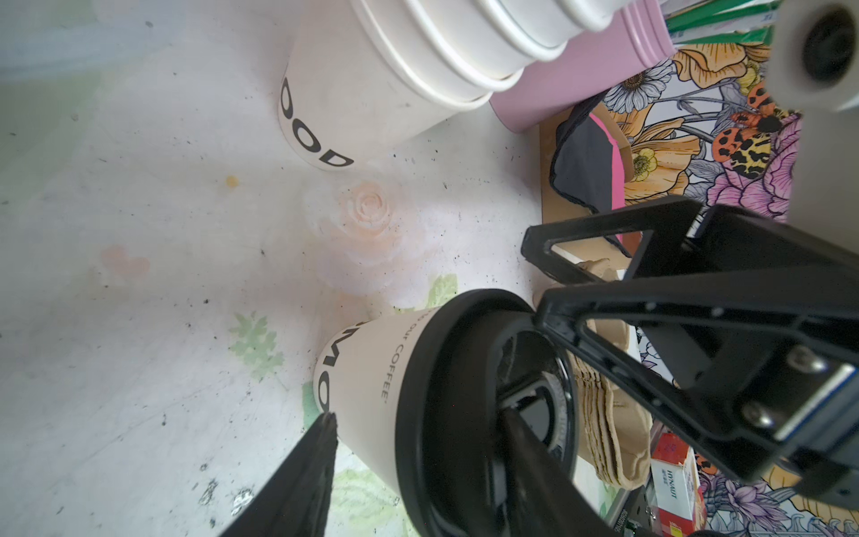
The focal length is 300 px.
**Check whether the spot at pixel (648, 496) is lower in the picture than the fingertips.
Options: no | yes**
yes

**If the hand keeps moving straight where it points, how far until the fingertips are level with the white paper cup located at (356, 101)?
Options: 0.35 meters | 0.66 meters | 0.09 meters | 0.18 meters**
0.09 meters

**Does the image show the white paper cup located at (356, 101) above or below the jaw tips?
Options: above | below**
above

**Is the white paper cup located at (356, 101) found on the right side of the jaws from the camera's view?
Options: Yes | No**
No

